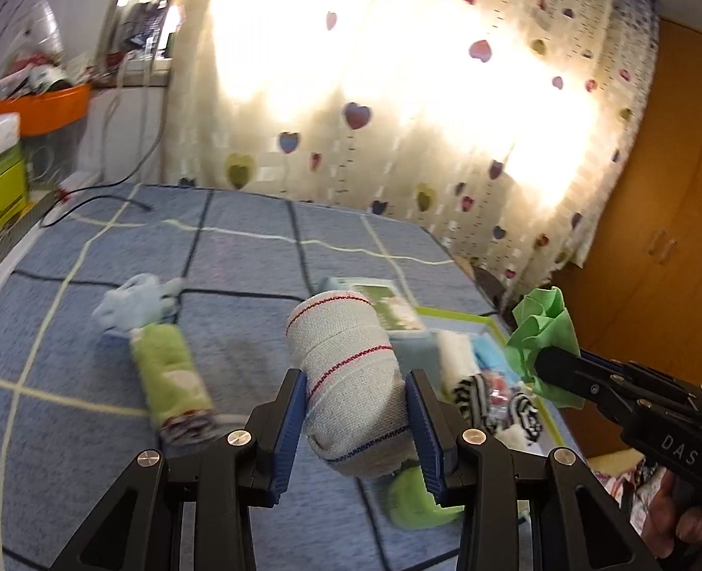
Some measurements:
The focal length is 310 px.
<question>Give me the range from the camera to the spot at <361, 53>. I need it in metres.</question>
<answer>Looks like 0.537 m.</answer>
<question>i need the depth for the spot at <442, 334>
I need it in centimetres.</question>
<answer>The camera is 39.9 cm from the spot at <442, 334>.</answer>
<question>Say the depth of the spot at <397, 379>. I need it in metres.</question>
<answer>Its depth is about 0.117 m.</answer>
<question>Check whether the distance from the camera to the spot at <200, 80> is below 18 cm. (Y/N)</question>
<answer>N</answer>
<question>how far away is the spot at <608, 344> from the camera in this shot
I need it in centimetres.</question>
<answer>About 77.1 cm from the camera.</answer>
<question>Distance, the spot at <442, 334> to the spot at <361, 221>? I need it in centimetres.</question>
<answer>Roughly 34.0 cm in a straight line.</answer>
